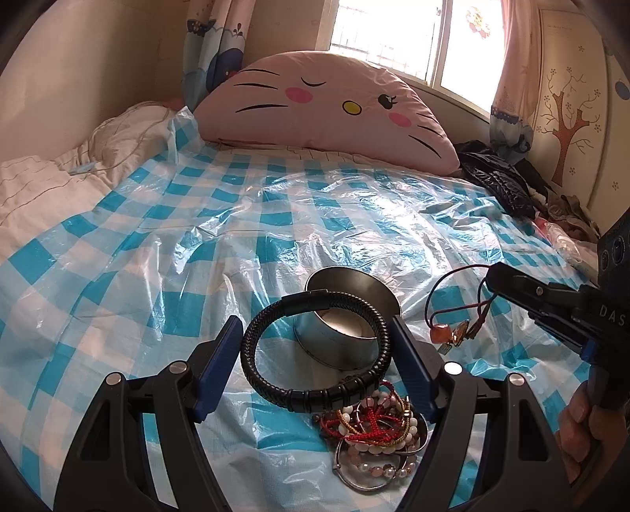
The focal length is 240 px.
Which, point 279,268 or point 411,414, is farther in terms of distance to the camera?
point 279,268

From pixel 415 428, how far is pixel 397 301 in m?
0.130

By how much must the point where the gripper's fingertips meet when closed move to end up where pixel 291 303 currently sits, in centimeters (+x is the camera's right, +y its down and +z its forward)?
(-1.3, -0.6, 1.6)

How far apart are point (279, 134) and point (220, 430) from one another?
85.2cm

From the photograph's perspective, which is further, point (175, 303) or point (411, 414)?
point (175, 303)

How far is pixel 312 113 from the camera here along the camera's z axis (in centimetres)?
74.9

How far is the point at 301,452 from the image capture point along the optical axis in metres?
0.123

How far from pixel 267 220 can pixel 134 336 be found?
0.951ft

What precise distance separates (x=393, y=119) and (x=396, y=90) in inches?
6.27

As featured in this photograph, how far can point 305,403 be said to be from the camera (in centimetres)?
8.1

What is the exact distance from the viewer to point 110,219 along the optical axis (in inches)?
10.78

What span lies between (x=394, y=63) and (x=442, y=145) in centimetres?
68.4

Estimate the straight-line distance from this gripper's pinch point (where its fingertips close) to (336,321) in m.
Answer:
0.102

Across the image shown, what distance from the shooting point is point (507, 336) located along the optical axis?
250 millimetres

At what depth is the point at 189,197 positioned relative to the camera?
0.436 meters

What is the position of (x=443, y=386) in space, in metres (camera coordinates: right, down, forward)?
(0.043, 0.043, 0.063)

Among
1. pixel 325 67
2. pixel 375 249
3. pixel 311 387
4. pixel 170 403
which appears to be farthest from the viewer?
pixel 325 67

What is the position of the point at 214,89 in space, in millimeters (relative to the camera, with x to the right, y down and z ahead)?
(-351, -597, 666)

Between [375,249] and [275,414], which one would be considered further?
[375,249]

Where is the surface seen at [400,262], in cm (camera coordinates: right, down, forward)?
(13.3, 0.9, 35.5)

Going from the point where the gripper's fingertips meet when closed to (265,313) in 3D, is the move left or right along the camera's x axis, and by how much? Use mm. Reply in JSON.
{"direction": "left", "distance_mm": 28}

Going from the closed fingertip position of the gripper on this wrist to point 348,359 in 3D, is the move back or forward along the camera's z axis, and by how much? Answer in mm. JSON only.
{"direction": "forward", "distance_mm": 69}

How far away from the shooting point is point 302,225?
1.304 ft

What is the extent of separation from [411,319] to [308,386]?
0.152 m

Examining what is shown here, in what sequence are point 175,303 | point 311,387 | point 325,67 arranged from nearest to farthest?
point 311,387 < point 175,303 < point 325,67

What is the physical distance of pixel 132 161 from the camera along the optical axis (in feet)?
1.405

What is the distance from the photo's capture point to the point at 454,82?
976 mm
